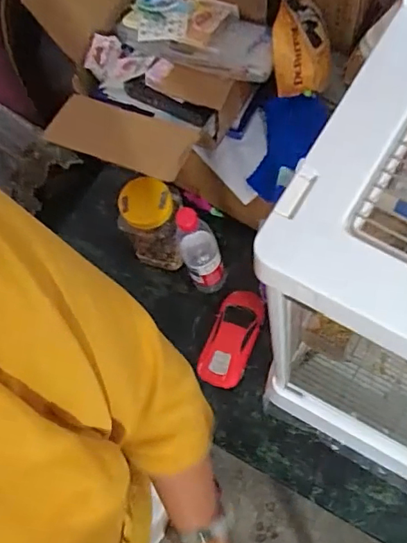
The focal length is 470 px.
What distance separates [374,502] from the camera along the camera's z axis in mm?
709

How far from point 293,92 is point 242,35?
0.13 m

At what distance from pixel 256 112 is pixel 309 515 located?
3.082 ft

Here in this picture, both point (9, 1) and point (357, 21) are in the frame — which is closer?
point (357, 21)

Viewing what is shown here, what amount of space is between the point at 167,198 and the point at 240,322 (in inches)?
9.24

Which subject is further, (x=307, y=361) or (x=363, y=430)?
(x=307, y=361)

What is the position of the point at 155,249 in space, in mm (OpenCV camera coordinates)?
(-80, -29, 931)

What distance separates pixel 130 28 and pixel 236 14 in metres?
0.18

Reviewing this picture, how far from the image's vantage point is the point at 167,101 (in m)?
0.90

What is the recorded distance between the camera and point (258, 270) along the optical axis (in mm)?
328

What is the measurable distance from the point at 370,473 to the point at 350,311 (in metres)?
0.57

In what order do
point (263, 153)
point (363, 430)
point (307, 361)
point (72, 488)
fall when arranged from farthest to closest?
point (263, 153) → point (307, 361) → point (363, 430) → point (72, 488)

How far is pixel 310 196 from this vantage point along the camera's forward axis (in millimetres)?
330

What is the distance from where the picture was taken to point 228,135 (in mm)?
949

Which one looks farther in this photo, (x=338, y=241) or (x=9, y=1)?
(x=9, y=1)

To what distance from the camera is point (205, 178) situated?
3.130 ft

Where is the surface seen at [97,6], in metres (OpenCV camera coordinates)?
(-0.162, -0.420, 0.956)

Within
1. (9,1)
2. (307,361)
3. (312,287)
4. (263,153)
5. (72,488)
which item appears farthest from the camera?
(9,1)

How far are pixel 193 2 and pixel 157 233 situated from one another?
396 millimetres

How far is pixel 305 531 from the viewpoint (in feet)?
3.58

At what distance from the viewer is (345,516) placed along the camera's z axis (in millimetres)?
713

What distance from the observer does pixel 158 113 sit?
0.91m

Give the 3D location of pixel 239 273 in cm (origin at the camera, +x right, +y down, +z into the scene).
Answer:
(8.1, 1.3, 98.6)
